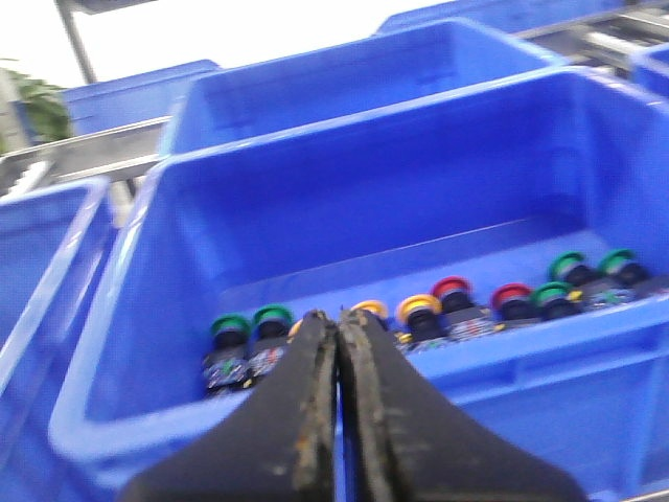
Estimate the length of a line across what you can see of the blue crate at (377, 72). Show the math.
Real size ≈ 42.1 cm
Edge pixels: (174, 119), (518, 40)
Size in the image = √((518 - 174)² + (119 - 40)²) = 353 px
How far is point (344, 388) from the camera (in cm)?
10.5
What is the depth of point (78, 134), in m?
1.509
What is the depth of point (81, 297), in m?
0.358
